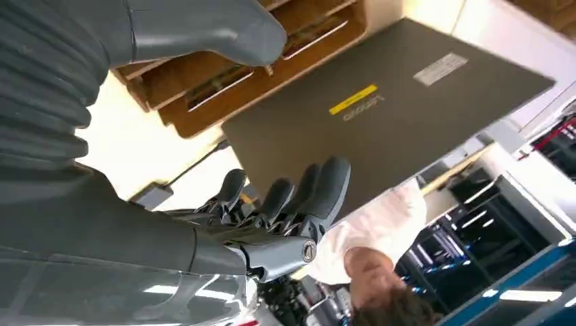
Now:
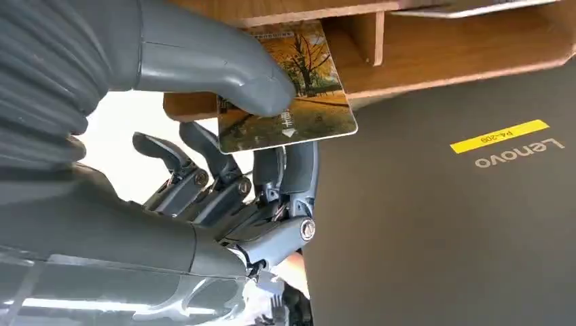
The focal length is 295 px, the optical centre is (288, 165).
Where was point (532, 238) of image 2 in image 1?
[372, 151]
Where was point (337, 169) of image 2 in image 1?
[266, 141]
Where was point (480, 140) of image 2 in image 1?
[344, 104]
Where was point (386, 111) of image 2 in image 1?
[288, 95]
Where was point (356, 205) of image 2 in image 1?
[282, 159]
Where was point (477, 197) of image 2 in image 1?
[345, 137]
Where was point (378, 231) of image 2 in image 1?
[298, 170]
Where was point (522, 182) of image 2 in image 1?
[366, 123]
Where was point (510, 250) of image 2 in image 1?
[363, 160]
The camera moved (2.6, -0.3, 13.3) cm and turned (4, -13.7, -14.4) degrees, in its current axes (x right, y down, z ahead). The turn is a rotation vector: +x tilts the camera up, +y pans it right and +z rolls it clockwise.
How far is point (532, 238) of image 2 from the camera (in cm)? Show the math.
Match in image 1: (372, 151)
Lens distortion: small
Corrected for the turn = (372, 151) rotated by (-4, 13.7, 14.4) degrees = (453, 204)
Parallax in x = 453 - 532 = -79 px
Pixels from centre = 453 - 288 = 165 px
Depth = (focal length * move right - pixels from centre * move ahead) / parallax = (295 * 2.6 - 165 * 13.3) / (-79) = (767 - 2194.5) / (-79) = -1427.5 / (-79) = 18.1 cm
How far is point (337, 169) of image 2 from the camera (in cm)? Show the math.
Match in image 1: (266, 141)
Lens distortion: small
Corrected for the turn = (266, 141) rotated by (-4, 13.7, 14.4) degrees = (340, 166)
Parallax in x = 340 - 337 = 3 px, too small to triangulate
Estimated depth ~ 25.7 cm
